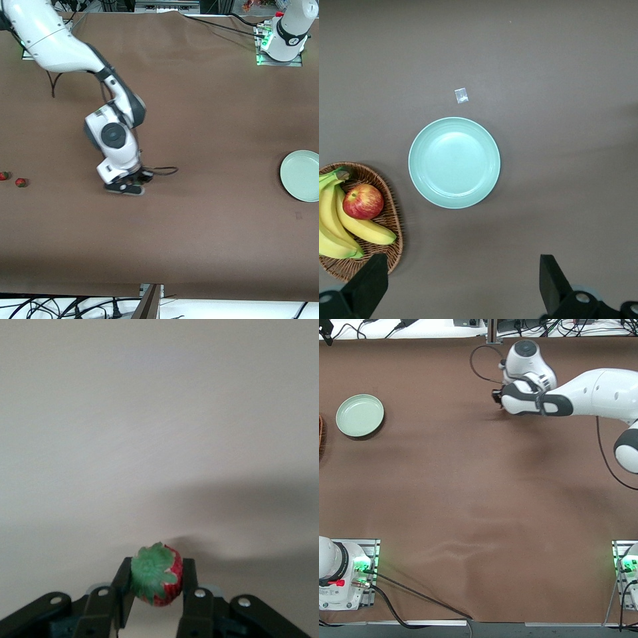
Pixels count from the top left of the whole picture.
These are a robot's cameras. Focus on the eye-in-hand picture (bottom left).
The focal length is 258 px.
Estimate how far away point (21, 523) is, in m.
0.189
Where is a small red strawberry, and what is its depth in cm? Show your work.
Location: (160, 578)
Opposite edges: (156, 543), (156, 606)
Size in the image = 606 - 543 = 63 px
Physical size ≈ 3.3 cm
Depth = focal length · physical size / size in the image = 258 · 3.3 / 63 = 13.5 cm
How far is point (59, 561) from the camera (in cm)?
18.7
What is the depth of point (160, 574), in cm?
13.6
